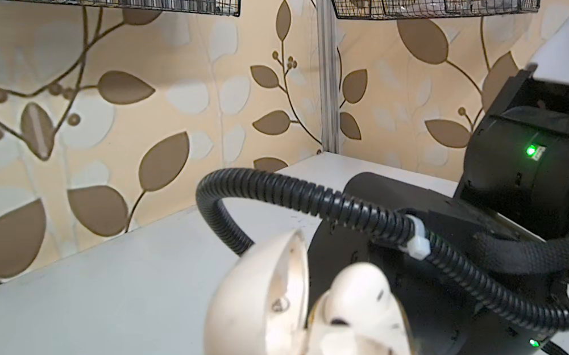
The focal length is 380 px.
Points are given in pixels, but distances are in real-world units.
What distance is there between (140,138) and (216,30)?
9.32 inches

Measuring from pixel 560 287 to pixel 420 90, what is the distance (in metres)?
0.723

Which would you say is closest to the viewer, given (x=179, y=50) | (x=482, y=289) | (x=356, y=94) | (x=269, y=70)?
(x=482, y=289)

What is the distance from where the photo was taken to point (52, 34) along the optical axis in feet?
1.944

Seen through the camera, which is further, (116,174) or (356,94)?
(356,94)

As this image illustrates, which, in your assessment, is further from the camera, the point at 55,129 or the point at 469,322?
the point at 55,129

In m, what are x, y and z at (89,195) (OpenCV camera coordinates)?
(-0.294, 0.022, 0.672)

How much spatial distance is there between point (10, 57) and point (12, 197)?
0.582 ft

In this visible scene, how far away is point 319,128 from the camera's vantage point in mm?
1004

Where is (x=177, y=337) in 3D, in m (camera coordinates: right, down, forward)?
(-0.108, 0.158, 0.450)

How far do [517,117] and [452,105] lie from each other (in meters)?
0.643

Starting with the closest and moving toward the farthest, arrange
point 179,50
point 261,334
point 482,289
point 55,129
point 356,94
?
point 261,334
point 482,289
point 55,129
point 179,50
point 356,94

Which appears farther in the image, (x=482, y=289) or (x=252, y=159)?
(x=252, y=159)

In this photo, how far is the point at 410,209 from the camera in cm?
13.9

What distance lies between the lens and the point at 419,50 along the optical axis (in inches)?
30.88

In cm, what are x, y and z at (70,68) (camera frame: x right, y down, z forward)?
(-30.2, -15.2, 61.7)

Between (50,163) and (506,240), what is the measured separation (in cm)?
64.0

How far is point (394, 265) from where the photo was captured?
0.467ft

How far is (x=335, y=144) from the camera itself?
3.359ft

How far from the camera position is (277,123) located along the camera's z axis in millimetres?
904

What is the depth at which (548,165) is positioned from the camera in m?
0.152

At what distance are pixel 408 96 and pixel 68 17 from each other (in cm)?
63.6

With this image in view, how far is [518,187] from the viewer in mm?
165
